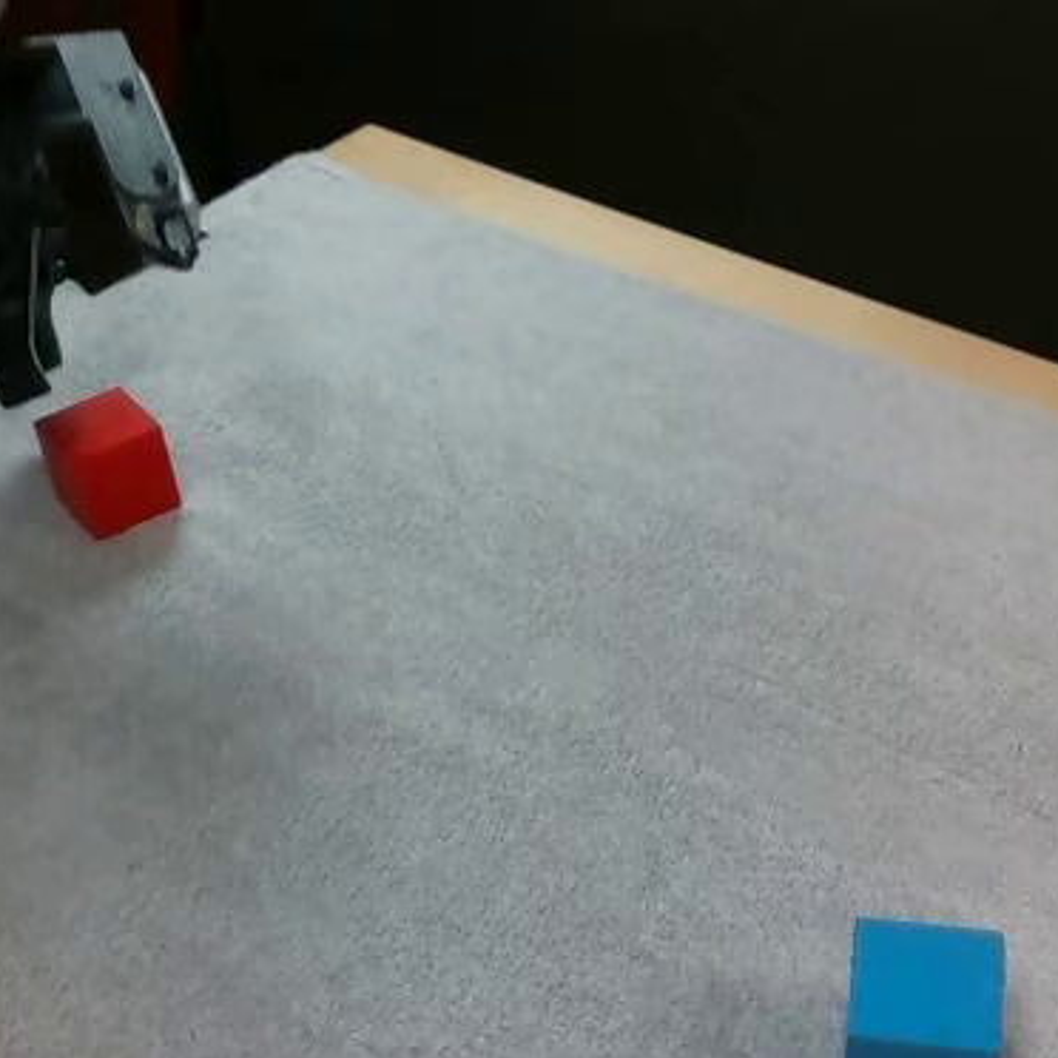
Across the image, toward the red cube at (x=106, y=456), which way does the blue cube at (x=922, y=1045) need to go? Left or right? left
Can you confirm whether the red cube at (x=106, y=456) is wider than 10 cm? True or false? false
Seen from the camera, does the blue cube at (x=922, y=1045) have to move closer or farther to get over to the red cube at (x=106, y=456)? farther
